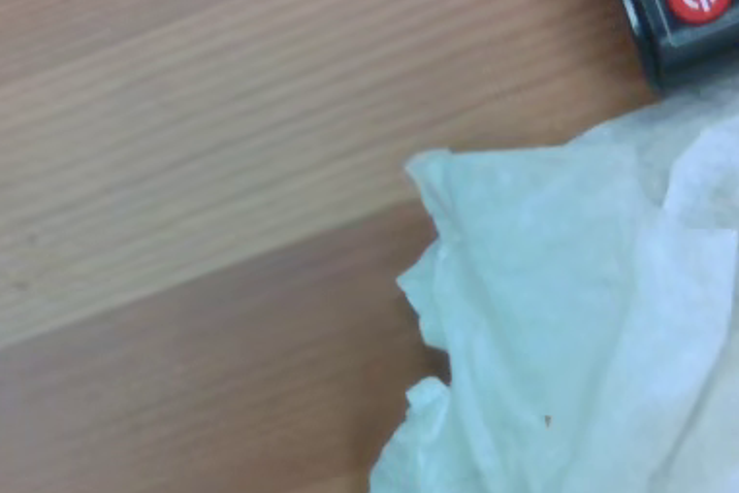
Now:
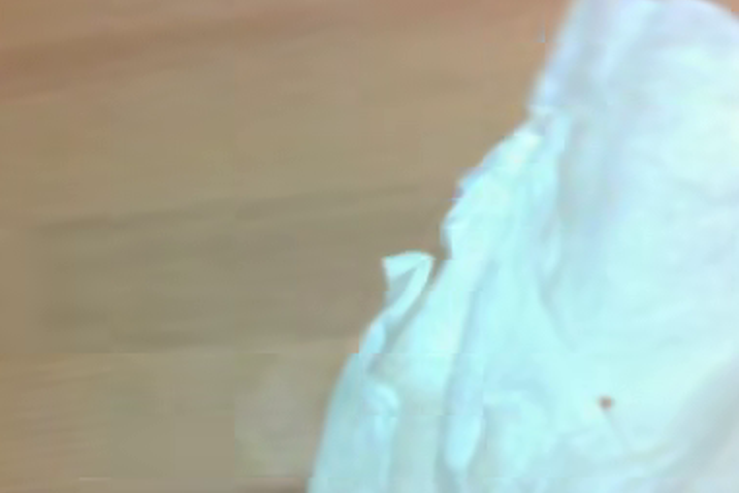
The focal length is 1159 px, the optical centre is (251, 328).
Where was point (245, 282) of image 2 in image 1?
out of view
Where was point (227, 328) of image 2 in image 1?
out of view
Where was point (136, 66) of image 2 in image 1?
out of view
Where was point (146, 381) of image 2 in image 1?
out of view
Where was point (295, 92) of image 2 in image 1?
out of view
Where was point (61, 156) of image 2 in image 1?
out of view
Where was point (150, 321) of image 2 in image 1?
out of view
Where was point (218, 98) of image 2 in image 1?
out of view
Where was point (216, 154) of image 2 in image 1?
out of view
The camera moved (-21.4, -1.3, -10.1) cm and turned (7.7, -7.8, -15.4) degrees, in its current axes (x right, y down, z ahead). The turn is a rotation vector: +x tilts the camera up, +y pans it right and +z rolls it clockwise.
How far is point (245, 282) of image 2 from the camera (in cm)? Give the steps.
Match in image 1: out of view, so can't triangulate
Depth by eye ~ 36.9 cm
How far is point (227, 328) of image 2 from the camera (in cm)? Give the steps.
Match in image 1: out of view, so can't triangulate
Depth by eye ~ 36.9 cm
